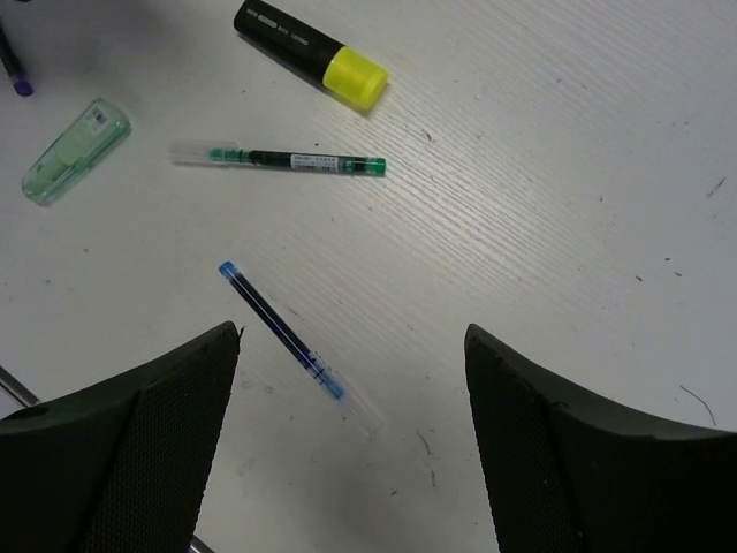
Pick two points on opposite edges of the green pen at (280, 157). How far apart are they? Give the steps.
Actual size ≈ 14.5 cm
Edge pixels: (169, 151), (385, 164)
Size in the image = √((385 - 169)² + (164 - 151)²) = 216 px
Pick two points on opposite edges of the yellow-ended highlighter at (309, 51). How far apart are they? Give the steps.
Actual size ≈ 2.7 cm
Edge pixels: (298, 71), (321, 33)
Size in the image = √((321 - 298)² + (71 - 33)²) = 44 px
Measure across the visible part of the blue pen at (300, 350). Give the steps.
Actual size ≈ 14.2 cm
Edge pixels: (221, 266), (376, 430)
Size in the image = √((376 - 221)² + (430 - 266)²) = 226 px
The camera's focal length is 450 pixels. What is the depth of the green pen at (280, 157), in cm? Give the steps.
Depth = focal length × actual size / size in the image = 450 × 14.5 / 216 = 30.2 cm
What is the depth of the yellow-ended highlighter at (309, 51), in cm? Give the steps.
Depth = focal length × actual size / size in the image = 450 × 2.7 / 44 = 27.6 cm
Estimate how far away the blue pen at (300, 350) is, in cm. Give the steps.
Depth = focal length × actual size / size in the image = 450 × 14.2 / 226 = 28.3 cm
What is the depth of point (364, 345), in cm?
28.2
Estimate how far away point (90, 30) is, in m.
0.306
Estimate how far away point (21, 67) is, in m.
0.308
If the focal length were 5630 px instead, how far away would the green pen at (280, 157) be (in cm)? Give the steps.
Depth = focal length × actual size / size in the image = 5630 × 14.5 / 216 = 377.9 cm
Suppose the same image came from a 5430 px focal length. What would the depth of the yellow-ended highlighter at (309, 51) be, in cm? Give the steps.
Depth = focal length × actual size / size in the image = 5430 × 2.7 / 44 = 333.2 cm
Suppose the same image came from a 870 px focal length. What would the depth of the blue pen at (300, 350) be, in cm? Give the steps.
Depth = focal length × actual size / size in the image = 870 × 14.2 / 226 = 54.7 cm
